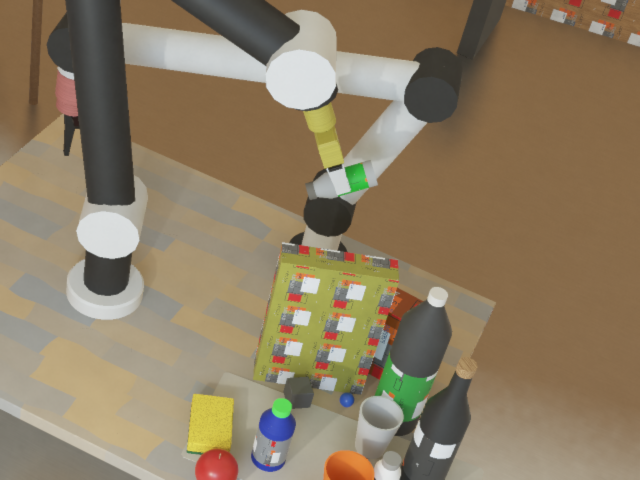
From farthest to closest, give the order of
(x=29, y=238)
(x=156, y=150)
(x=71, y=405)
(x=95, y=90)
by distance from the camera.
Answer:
(x=156, y=150), (x=29, y=238), (x=71, y=405), (x=95, y=90)

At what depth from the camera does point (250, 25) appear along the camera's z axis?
173.2 centimetres

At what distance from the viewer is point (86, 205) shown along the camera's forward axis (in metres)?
2.004

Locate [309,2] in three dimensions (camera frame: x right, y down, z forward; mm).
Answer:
(-40, -897, 4414)

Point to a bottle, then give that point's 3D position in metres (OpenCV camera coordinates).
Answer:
(273, 436), at (-0.075, 0.316, 1.881)

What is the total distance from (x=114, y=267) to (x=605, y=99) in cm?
271.1

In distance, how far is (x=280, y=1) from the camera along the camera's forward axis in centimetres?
437.7

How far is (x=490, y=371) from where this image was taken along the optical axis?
3144 millimetres

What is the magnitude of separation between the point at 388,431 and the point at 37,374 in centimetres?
60.6

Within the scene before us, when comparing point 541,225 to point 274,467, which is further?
point 541,225

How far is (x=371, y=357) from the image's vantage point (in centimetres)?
204.6

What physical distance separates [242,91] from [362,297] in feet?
6.744

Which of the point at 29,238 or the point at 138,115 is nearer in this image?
the point at 29,238

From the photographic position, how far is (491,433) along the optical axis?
2979 millimetres

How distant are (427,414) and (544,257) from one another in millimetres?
1791

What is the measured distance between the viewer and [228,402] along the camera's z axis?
1.998 metres

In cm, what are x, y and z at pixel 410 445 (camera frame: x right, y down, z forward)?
(14.9, 33.8, 192.2)

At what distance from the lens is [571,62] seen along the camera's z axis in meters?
4.469
